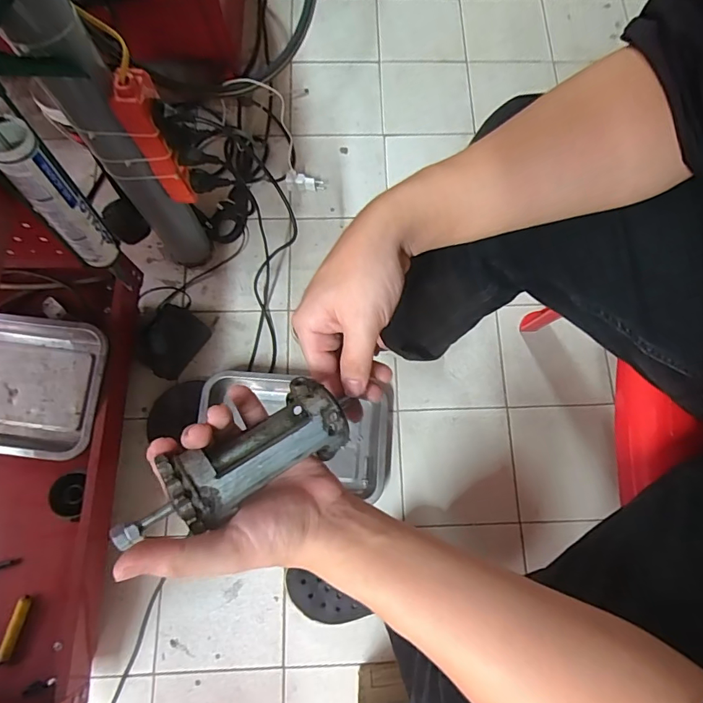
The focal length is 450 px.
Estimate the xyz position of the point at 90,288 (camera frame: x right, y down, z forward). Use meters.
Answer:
(-0.468, -0.111, 0.834)

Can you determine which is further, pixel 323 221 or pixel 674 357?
pixel 323 221

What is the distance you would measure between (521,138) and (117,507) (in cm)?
84.5

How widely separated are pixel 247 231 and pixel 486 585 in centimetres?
83.5

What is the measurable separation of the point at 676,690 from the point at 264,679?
0.679m

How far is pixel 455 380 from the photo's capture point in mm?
835

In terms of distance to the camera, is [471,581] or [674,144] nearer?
[471,581]

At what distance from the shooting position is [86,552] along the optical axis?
2.364 feet

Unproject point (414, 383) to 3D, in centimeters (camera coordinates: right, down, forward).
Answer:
(11.9, 6.1, 82.8)

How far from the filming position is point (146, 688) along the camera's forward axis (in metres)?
0.699

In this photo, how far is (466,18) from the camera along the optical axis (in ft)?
3.708

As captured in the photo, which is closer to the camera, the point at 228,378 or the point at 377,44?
the point at 228,378

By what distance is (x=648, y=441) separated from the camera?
425 mm

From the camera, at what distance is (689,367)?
1.157 ft

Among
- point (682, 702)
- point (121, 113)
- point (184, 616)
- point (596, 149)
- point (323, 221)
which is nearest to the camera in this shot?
point (682, 702)

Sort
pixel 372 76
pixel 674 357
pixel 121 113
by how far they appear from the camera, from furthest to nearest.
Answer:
1. pixel 372 76
2. pixel 121 113
3. pixel 674 357

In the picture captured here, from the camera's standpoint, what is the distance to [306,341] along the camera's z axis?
0.300m

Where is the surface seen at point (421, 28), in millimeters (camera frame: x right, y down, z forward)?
(173, -791, 1128)

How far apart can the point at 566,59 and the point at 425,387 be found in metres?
0.891

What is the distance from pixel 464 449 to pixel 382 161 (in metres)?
0.634

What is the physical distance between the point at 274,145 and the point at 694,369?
90.3 centimetres

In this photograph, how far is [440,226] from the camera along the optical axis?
0.295 metres

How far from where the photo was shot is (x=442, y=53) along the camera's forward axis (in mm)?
1088
